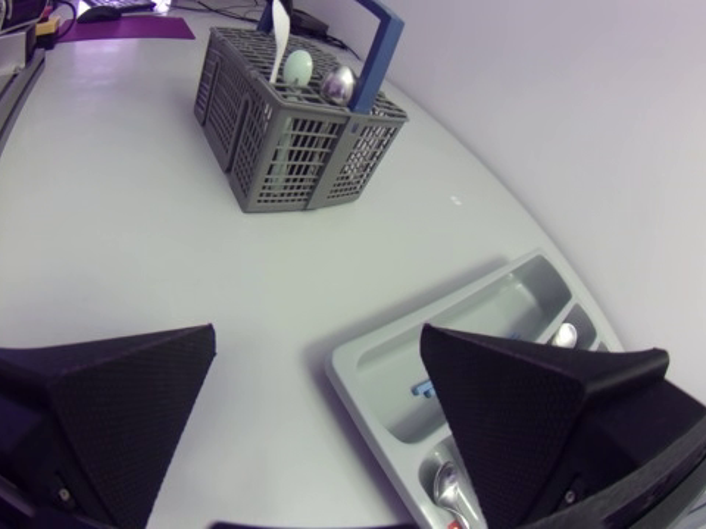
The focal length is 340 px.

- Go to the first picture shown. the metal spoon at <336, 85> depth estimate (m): 0.237
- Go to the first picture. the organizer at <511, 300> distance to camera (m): 0.398
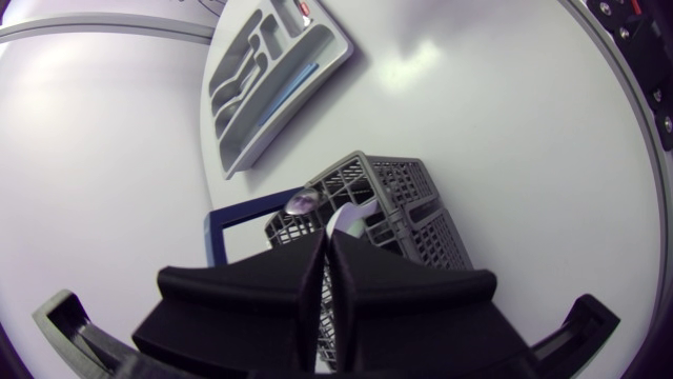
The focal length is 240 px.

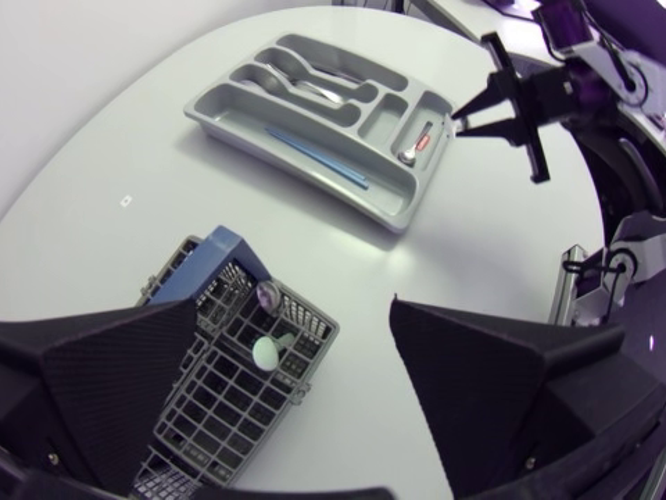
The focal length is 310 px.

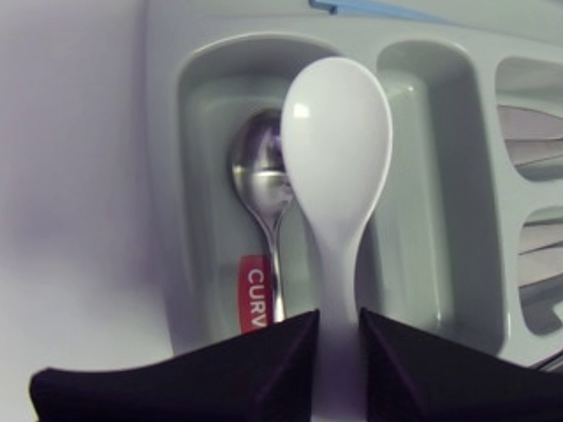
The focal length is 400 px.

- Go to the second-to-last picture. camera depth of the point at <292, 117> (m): 0.424
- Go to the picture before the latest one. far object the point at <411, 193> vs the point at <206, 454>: point at <411, 193>
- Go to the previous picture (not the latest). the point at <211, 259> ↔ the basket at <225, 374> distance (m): 0.108
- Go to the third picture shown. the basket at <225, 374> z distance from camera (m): 0.209
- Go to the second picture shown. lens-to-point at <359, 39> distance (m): 0.296
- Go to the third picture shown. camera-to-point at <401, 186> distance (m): 0.419
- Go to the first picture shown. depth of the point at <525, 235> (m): 0.571
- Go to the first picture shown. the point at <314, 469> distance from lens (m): 0.185
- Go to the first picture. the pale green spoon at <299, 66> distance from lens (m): 0.237
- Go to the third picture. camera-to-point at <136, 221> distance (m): 0.379
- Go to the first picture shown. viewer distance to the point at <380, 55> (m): 0.220
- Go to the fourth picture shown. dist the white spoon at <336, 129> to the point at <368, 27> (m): 0.054
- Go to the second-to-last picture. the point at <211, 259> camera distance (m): 0.147
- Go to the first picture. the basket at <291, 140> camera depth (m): 0.254
